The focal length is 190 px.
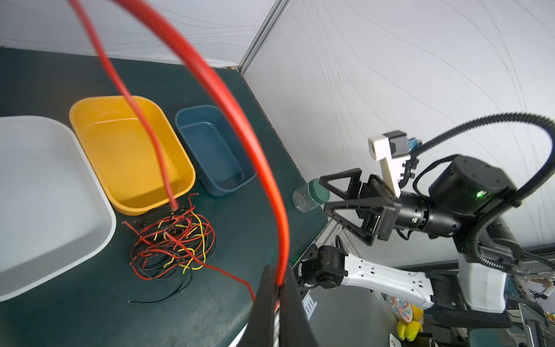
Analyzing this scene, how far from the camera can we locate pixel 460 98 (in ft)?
1.657

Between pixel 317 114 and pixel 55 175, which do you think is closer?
pixel 55 175

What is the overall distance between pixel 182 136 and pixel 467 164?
1.752 ft

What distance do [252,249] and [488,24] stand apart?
30.17 inches

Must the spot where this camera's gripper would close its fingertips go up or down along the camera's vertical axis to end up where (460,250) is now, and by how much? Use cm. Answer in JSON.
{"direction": "down", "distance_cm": 7.5}

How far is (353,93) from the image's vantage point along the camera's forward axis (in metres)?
0.657

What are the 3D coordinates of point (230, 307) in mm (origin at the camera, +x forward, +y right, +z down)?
(435, -98, 294)

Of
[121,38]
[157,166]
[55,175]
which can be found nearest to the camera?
[55,175]

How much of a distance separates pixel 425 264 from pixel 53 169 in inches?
40.94

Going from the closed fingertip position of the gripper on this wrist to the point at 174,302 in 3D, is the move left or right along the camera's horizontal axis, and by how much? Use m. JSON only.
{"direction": "left", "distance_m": 0.195}

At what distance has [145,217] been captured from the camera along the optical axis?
1.353ft

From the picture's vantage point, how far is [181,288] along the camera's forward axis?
39.6 cm

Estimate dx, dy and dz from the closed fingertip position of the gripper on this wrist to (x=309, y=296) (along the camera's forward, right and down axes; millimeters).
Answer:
(475, 106, 305)

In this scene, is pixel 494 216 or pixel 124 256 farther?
pixel 124 256

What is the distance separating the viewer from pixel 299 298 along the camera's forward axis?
2.81 inches

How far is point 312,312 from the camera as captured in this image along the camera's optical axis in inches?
21.76

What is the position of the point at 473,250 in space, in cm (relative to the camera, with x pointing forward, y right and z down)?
(28.9, 29.9, 11.7)

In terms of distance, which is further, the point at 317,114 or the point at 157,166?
the point at 317,114

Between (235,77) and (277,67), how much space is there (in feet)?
0.590

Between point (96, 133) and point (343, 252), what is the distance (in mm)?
633

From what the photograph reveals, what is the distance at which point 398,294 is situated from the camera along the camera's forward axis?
45.3cm

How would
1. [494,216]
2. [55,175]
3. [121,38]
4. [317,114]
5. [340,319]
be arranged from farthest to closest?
[317,114], [340,319], [121,38], [55,175], [494,216]

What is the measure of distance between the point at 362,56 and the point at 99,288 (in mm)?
829

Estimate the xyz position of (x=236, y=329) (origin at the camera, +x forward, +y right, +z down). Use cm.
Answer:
(42.3, -8.1, 33.2)

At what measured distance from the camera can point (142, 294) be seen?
35.8 cm

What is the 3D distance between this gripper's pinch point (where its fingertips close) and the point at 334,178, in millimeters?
305

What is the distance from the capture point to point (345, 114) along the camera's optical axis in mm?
688
